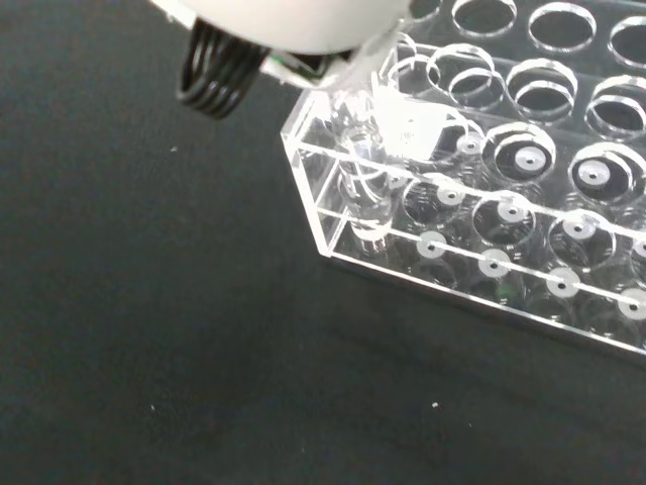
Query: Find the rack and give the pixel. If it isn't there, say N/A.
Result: 526,232
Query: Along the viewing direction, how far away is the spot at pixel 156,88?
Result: 11.8 inches
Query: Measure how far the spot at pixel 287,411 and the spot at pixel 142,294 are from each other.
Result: 3.0 inches
